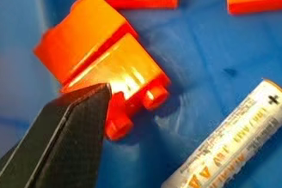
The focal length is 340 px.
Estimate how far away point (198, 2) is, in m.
0.13
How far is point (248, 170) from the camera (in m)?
0.11
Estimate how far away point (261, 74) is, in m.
0.12
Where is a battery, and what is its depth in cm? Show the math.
Location: (229, 148)
Edges: (212, 133), (244, 164)
Size in pixels = √((244 - 212)² + (164 - 133)²) = 45 px
Actual size ≈ 1.4 cm
Depth = focal length × actual size / size in pixels = 340 × 1.4 / 45 = 10.6 cm
